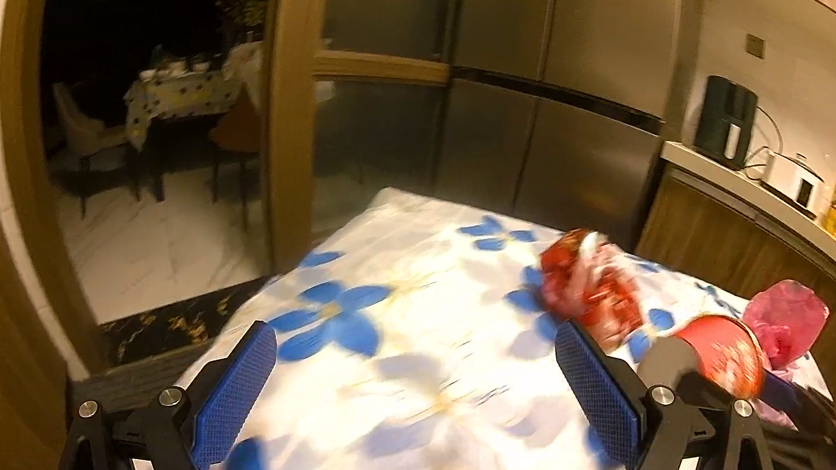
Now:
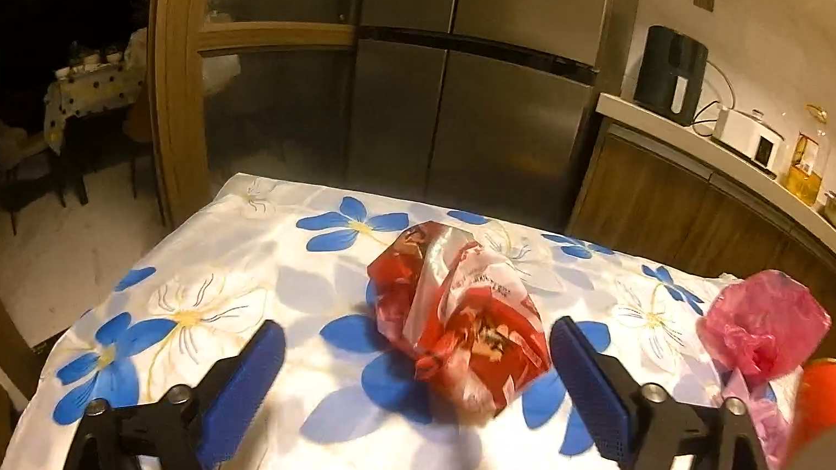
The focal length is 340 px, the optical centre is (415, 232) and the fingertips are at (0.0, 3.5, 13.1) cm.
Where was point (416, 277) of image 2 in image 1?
[571, 261]
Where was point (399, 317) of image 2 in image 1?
[559, 287]
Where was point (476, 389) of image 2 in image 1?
[612, 322]
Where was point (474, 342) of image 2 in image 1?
[609, 298]
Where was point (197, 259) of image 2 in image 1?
[387, 248]
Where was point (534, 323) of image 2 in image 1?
[635, 294]
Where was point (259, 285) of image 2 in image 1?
[451, 268]
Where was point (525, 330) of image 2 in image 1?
[631, 299]
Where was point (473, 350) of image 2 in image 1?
[607, 303]
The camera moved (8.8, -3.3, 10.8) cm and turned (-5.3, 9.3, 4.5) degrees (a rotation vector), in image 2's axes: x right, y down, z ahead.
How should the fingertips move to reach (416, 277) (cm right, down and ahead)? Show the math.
Same point in image 1: (571, 261)
Lens distortion: too large to triangulate
Depth by eye ≈ 16.7 cm
Right of the camera = (x - centre x) * depth / focal length = (416 - 415) * 16.7 / 340 = 0.0 cm
Down from the camera = (y - centre y) * depth / focal length = (277 - 232) * 16.7 / 340 = 2.2 cm
From the fingertips = (right, down, depth) - fingertips = (0.0, 2.2, 16.7) - (0.0, 3.5, 13.1) = (0.0, -1.3, 3.6) cm
Between the fingers? no
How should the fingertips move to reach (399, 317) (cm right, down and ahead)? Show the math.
Same point in image 1: (559, 287)
Lens distortion: too large to triangulate
Depth by eye ≈ 17.0 cm
Right of the camera ≈ -0.8 cm
Down from the camera ≈ 4.4 cm
From the fingertips = (right, down, depth) - fingertips = (-0.8, 4.4, 17.0) - (0.0, 3.5, 13.1) = (-0.8, 0.9, 3.9) cm
Between the fingers? no
